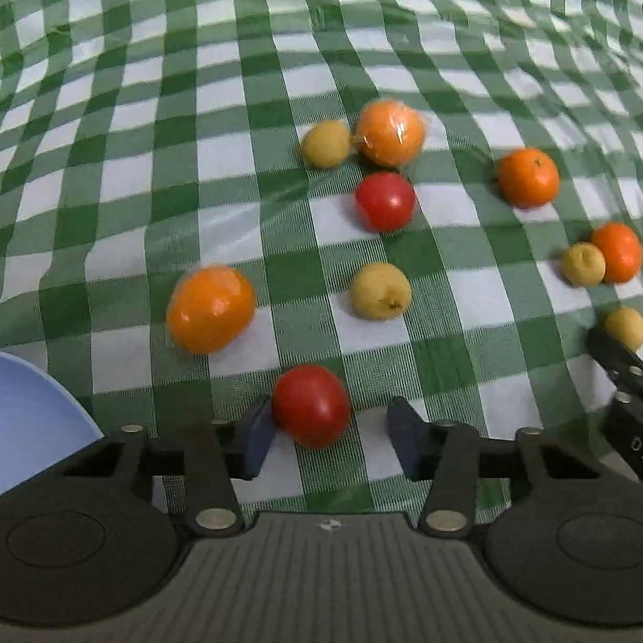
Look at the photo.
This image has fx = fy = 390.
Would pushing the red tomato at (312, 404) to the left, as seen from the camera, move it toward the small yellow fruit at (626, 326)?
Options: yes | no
no

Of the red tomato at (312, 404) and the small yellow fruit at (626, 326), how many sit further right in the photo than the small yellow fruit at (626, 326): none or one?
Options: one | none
none

